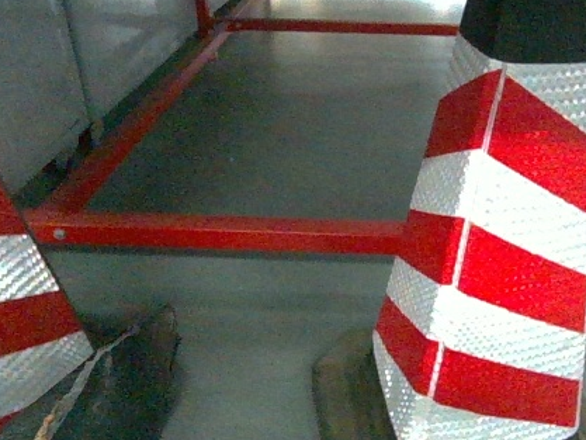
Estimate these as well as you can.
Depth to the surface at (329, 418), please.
Around 72.5 centimeters.

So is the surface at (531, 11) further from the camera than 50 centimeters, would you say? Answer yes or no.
no

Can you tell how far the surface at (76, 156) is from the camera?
The surface at (76, 156) sits about 134.4 centimeters away.

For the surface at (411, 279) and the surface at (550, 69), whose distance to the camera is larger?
The surface at (411, 279) is further.

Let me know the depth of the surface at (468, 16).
45.9 centimeters or so.

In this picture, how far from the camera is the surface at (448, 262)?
Depth: 49.7 centimeters.

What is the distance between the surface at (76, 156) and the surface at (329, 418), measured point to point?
Straight line: 90.7 centimeters.

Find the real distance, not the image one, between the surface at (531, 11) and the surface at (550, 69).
Close to 4.6 centimeters.

